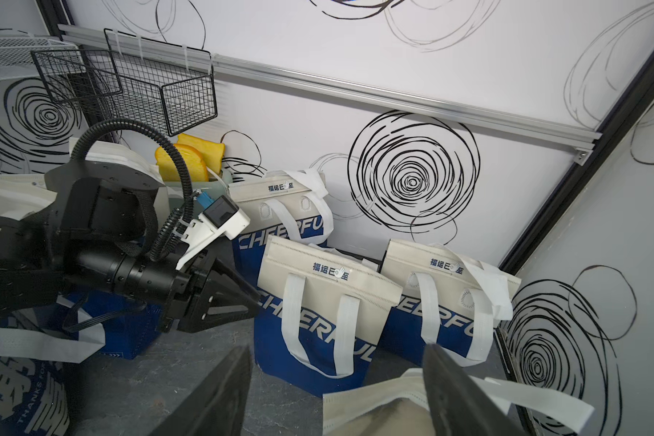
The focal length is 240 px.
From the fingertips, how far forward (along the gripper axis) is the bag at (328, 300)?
6.9 in

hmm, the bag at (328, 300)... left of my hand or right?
Left

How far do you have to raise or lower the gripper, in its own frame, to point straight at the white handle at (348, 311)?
5.8 in down

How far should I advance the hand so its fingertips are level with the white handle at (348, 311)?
6.4 in

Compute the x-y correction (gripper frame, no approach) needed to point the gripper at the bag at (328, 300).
0.5 in left and 5.6 in down

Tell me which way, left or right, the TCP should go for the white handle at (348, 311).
Right

